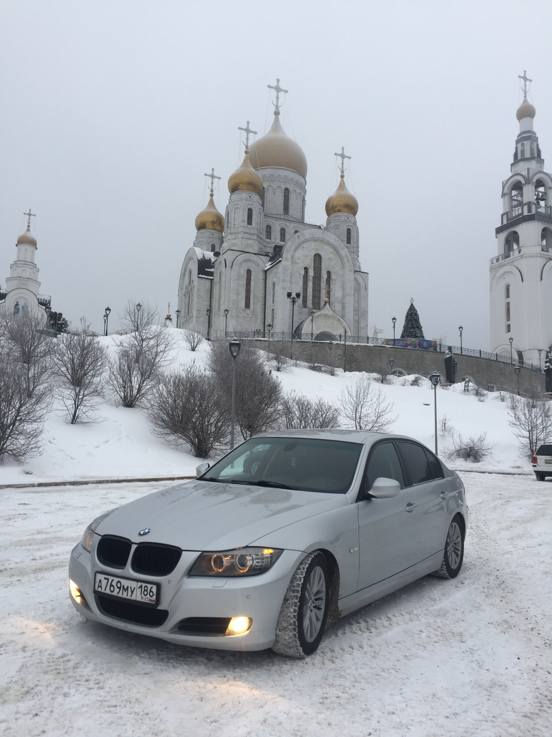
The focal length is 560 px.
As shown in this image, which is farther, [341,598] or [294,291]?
[294,291]

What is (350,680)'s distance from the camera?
3.25 meters

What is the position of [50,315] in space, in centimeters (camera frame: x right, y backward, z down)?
(-2822, -6975, -661)

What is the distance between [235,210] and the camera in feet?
185

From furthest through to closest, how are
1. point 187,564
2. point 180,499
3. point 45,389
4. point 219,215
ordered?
point 219,215, point 45,389, point 180,499, point 187,564

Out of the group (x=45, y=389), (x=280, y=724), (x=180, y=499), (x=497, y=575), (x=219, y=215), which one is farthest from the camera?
(x=219, y=215)

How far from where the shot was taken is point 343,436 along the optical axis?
16.3ft

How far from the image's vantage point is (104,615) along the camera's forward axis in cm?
351

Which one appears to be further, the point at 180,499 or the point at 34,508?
the point at 34,508

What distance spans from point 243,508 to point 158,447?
16973 millimetres

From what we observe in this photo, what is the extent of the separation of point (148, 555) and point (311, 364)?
1526 inches

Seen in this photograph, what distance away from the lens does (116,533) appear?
12.0 feet

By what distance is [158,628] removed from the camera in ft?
10.8

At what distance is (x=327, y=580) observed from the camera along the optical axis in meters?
3.79

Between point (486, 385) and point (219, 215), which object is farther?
point (219, 215)

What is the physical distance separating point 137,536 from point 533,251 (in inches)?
3016

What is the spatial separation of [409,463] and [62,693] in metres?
3.44

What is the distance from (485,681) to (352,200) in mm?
62296

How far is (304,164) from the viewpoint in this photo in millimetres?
61156

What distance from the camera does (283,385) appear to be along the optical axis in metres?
31.6

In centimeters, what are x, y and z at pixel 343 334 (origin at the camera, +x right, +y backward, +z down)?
(627, -5166, -315)

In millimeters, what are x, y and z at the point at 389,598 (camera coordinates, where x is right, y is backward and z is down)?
(1005, -4910, 2025)

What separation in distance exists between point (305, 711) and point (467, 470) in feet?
64.1
